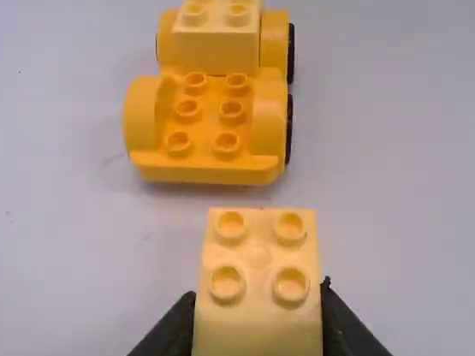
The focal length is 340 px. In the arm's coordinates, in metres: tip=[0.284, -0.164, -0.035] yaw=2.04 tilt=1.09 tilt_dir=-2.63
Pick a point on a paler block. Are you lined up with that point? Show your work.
Paler block: at (217, 38)
Going straight down, the gripper lands at: (258, 308)
Gap right in the image ≈ -0.012 m
Gap up in the image ≈ 0.090 m
Image right, in the arm's axes = (cos(yaw), sin(yaw)) = (cos(2.04), sin(2.04)) = (-0.452, 0.892)
Image up, in the arm's axes = (-sin(yaw), cos(yaw)) = (-0.892, -0.452)
Move = gap right * image right + gap up * image up = -0.012 * (-0.452, 0.892) + 0.090 * (-0.892, -0.452) = (-0.075, -0.051) m
Goal = tip + move = (0.284, -0.164) + (-0.075, -0.051) = (0.209, -0.215) m
Length of the move = sqrt((-0.075)^2 + (-0.051)^2) = 0.091 m
Lined up (within 0.02 m)? 0.091 >= 0.02, so no
